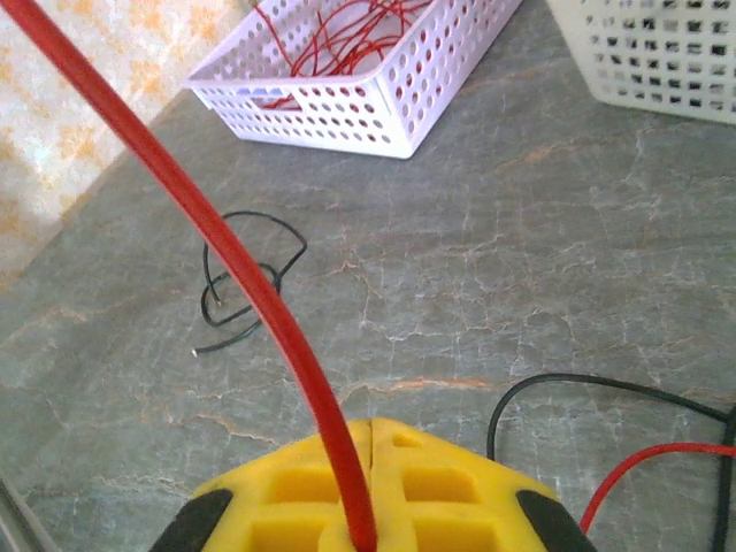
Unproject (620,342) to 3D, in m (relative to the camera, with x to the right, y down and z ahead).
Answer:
(0.119, 0.034, 0.215)

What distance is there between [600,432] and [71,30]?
2.478 feet

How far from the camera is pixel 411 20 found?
0.488 m

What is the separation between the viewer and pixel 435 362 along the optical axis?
0.814 ft

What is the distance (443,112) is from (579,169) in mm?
136

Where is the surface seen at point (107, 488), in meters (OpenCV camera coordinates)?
(-0.173, 0.141, 0.290)

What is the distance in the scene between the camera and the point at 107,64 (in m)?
0.638

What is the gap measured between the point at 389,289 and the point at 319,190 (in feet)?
0.442

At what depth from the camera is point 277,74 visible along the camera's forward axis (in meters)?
0.513

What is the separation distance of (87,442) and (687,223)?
410mm

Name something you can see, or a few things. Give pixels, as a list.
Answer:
- red strand [657, 451]

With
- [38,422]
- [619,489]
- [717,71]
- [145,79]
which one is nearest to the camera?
[619,489]

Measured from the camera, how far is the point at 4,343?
1.483 ft

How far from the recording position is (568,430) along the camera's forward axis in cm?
20.2

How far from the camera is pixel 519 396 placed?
0.220 m

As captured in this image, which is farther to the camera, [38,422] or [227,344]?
[38,422]

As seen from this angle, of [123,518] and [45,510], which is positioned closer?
[123,518]

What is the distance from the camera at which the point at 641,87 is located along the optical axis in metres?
0.267
